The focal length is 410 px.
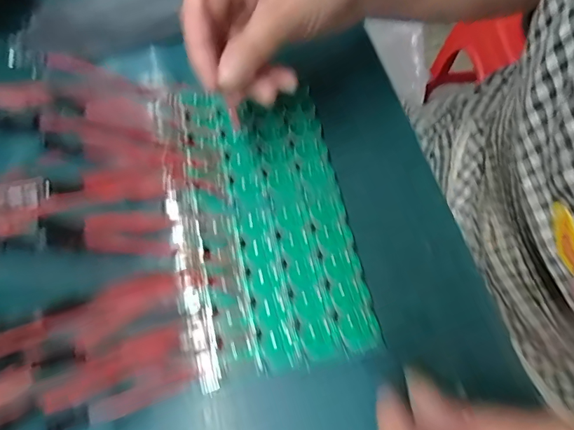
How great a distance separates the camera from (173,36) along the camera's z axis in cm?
32.7

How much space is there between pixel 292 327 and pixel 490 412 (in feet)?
0.356

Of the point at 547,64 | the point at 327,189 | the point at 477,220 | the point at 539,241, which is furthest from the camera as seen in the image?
the point at 477,220

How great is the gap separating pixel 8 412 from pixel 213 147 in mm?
177

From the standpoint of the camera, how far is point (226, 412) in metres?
0.220

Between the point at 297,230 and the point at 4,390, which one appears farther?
the point at 297,230

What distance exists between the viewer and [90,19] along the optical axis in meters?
0.337

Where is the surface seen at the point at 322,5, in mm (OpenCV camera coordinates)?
(20, -116, 226)

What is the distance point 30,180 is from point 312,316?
0.166 metres

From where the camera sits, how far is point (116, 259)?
0.705 feet

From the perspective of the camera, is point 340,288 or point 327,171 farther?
point 327,171

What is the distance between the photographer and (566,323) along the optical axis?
0.256 metres

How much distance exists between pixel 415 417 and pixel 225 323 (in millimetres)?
112

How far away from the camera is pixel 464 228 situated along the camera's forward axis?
1.044ft

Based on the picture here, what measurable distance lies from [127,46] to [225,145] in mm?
126

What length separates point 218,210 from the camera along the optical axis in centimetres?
26.1

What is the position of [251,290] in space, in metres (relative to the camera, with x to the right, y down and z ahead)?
(-0.020, 0.044, 0.241)

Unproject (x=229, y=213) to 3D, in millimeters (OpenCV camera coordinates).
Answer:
(-35, -1, 261)

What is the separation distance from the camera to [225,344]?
0.751 feet

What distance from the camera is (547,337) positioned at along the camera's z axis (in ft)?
0.868

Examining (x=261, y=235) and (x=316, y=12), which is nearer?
(x=316, y=12)

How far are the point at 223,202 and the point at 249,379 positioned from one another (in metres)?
0.106

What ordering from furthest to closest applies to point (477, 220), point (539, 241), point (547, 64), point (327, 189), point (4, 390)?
point (477, 220)
point (327, 189)
point (539, 241)
point (547, 64)
point (4, 390)
